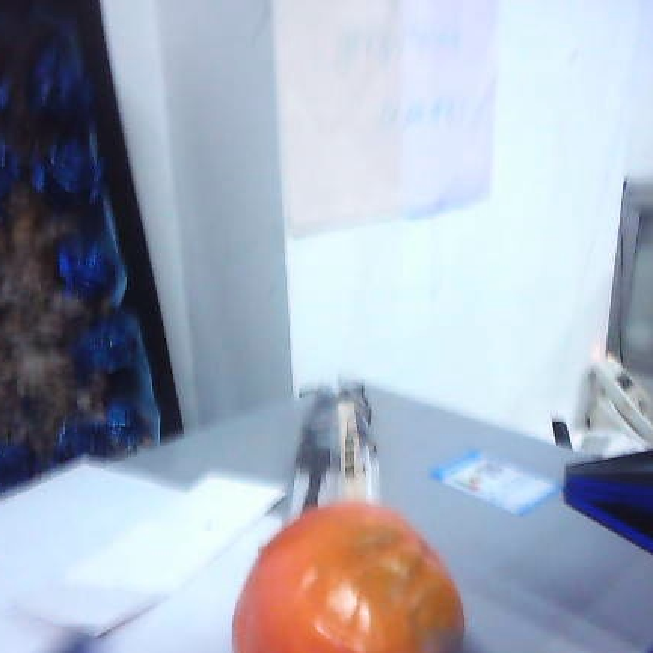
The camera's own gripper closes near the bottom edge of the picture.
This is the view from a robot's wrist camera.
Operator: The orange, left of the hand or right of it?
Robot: right
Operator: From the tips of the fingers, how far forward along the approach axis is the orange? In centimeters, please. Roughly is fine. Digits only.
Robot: 8
